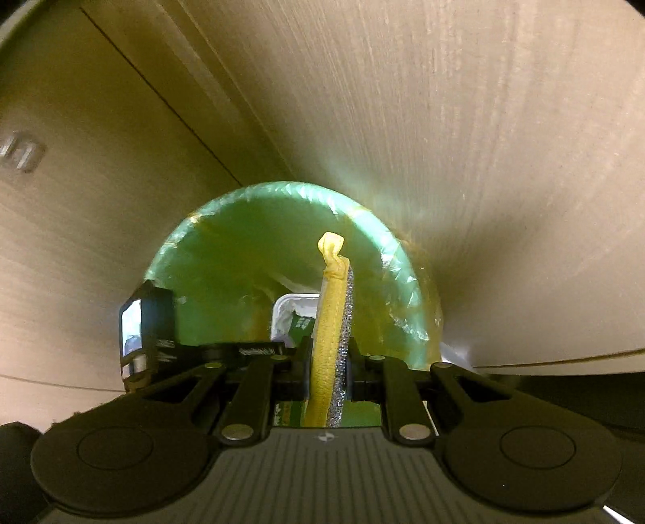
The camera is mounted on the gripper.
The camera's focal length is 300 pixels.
1. How far away does the point at (248,402) sit from the point where this was shot in centimetres?
6.5 cm from the camera.
2. Based on this photo, what's the distance between the point at (336,475) and the point at (248,402) in centimetres?
Around 3.0 cm.
3. Let me check the distance from the point at (201,275) to the point at (263,489). Report lengths in centimetres.
It's about 33.5 cm.
4. Taking depth into account, what's the distance between the point at (139,261) and the point at (190,304) in centimetres?
Roughly 8.5 cm.
5. Compute the depth of the point at (263,489) in camera coordinates. Report lengths in centimetres.
About 4.0 cm.
